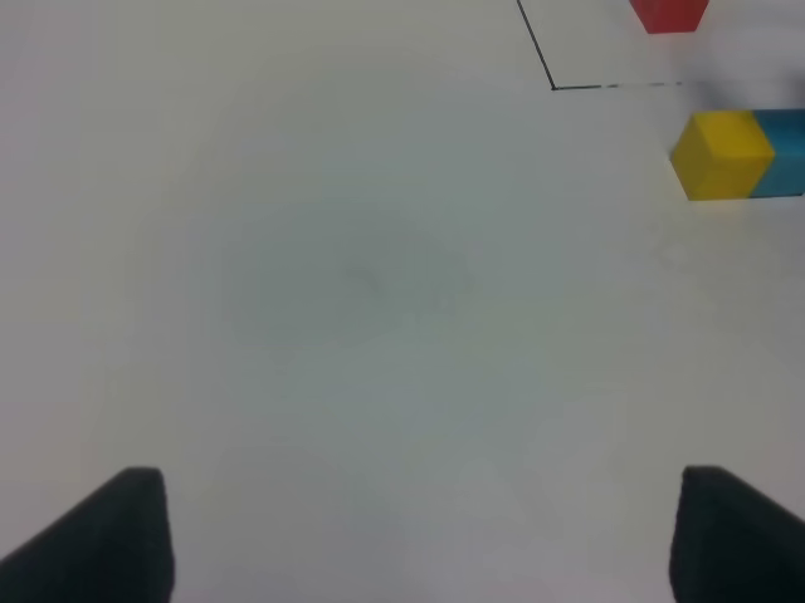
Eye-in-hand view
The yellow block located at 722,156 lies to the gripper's right.
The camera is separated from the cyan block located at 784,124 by 44.3 centimeters.
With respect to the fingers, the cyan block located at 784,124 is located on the right.
